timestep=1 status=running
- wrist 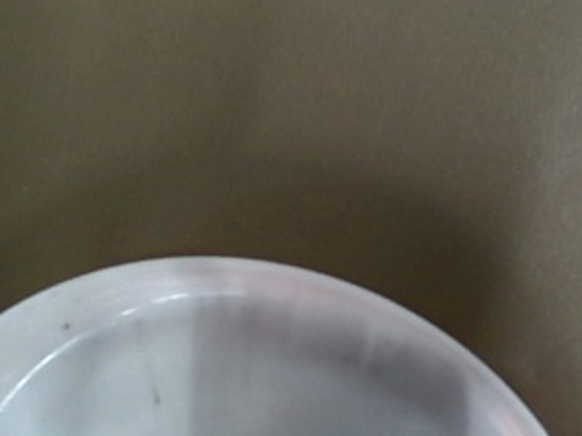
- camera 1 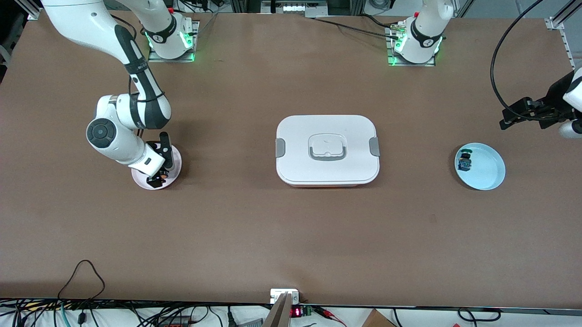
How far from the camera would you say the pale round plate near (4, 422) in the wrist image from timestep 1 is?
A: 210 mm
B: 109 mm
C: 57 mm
A

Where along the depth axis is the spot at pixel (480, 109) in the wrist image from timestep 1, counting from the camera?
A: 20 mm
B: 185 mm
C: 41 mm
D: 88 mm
B

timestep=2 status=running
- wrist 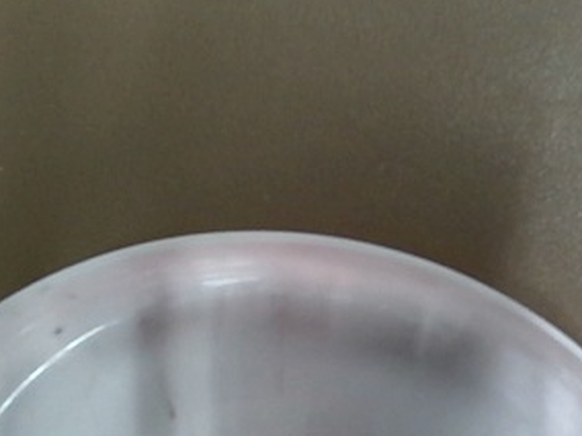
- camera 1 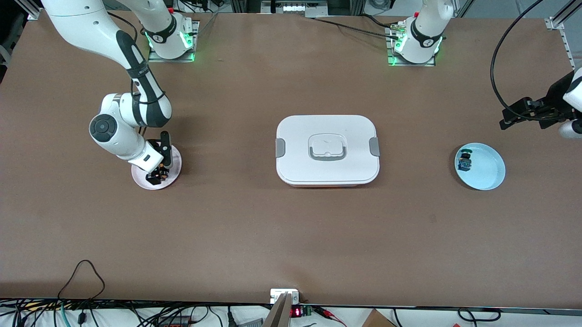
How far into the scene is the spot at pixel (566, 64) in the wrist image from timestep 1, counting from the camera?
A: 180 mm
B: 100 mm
A

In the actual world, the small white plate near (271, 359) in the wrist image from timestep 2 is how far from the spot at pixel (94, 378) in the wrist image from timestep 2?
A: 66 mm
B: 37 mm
B

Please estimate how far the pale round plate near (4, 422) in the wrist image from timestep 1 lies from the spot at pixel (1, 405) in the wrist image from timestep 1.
5 mm

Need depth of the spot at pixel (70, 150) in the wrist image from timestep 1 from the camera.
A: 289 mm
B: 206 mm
B

